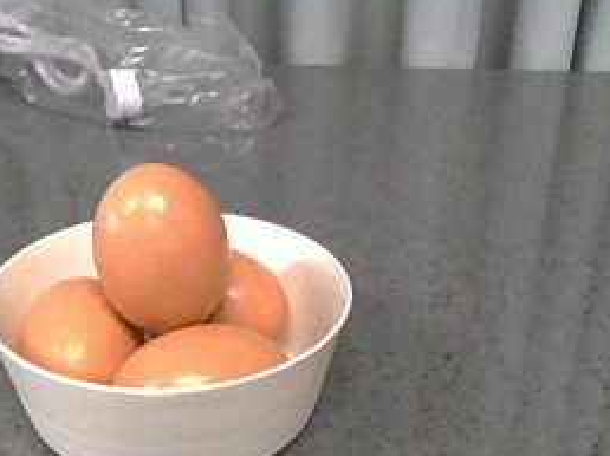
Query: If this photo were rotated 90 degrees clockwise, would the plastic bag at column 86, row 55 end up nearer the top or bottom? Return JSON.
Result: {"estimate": "top"}
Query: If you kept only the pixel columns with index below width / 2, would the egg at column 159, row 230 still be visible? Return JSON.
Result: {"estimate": "yes"}
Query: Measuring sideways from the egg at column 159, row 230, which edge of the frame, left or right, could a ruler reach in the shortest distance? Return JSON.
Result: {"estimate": "left"}
